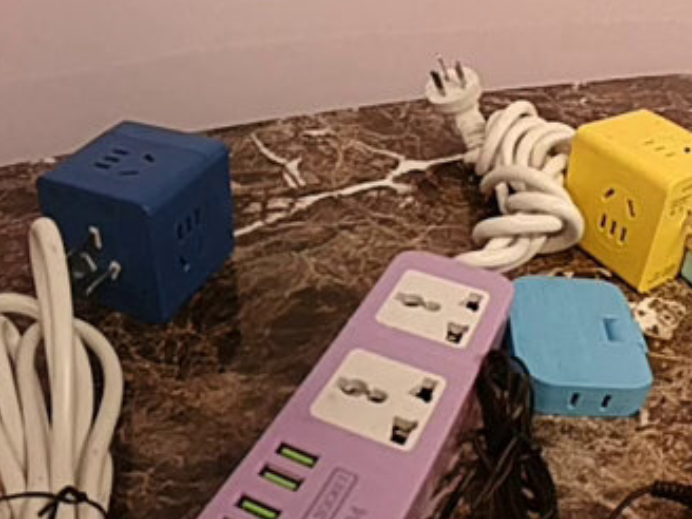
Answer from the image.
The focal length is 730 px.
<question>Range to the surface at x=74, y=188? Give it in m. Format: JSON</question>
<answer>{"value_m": 0.266}</answer>
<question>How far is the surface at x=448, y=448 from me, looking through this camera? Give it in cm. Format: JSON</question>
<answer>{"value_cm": 22.1}</answer>
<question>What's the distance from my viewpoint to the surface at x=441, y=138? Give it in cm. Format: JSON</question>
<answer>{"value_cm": 44.0}</answer>
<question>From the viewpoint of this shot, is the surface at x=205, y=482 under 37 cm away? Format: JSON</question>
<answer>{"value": true}</answer>
